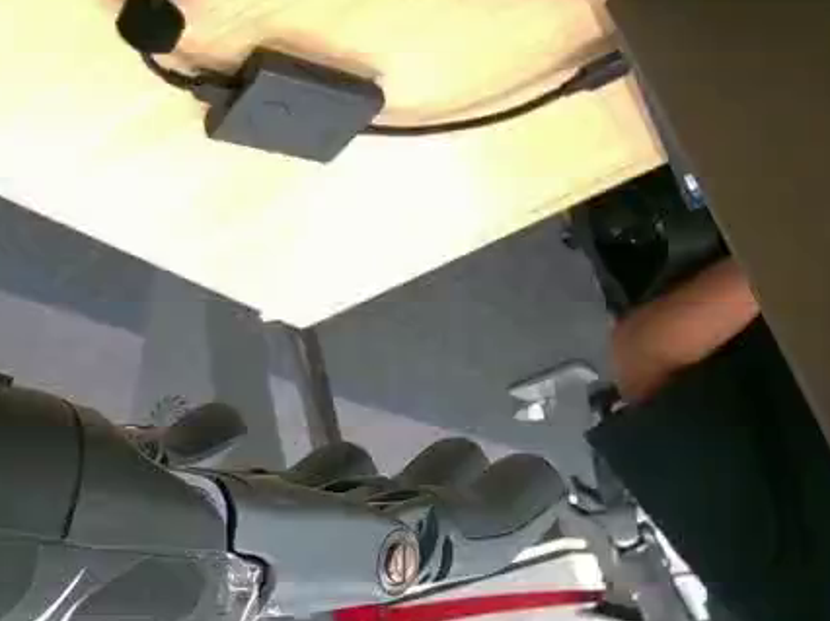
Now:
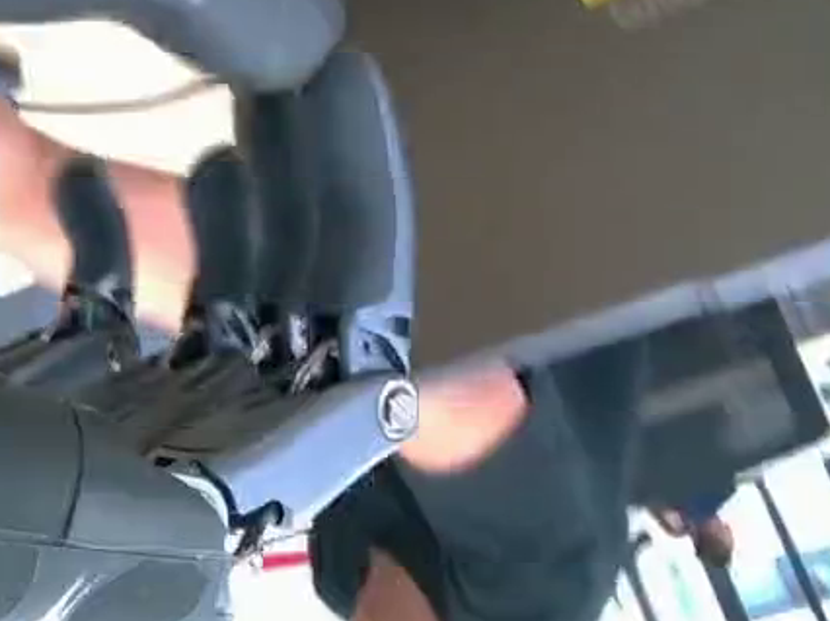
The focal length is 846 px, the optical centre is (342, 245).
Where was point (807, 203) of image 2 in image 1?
out of view
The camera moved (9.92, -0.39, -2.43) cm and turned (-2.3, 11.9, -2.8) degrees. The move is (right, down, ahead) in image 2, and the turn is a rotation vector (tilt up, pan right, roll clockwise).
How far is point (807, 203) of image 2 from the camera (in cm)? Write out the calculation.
In image 1: out of view, so can't triangulate
Estimated depth: about 22.1 cm
